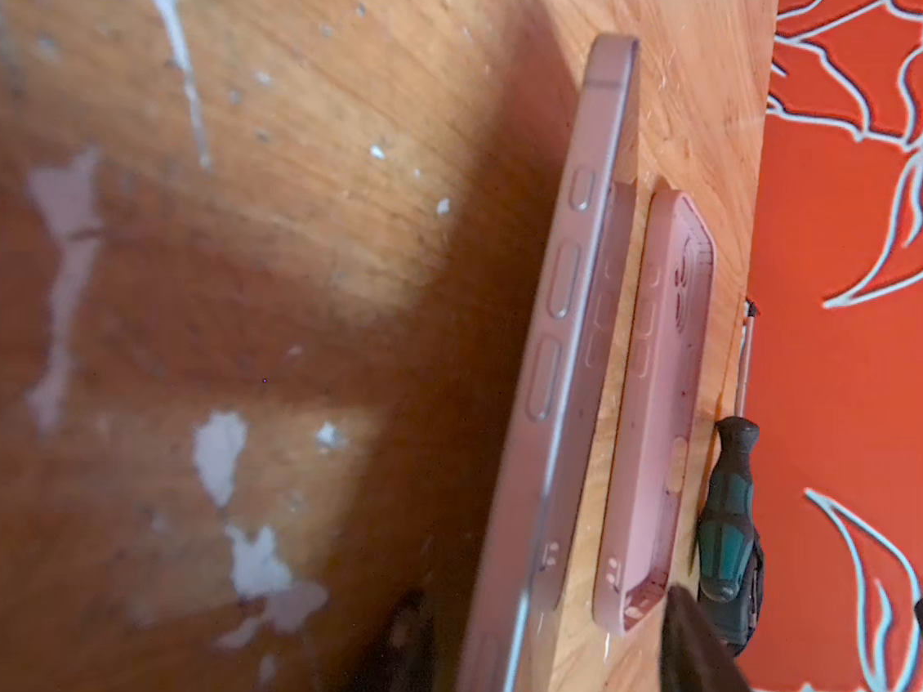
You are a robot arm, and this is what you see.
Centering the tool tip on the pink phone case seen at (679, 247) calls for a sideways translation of 6 cm to the right.
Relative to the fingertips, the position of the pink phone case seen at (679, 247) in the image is higher.
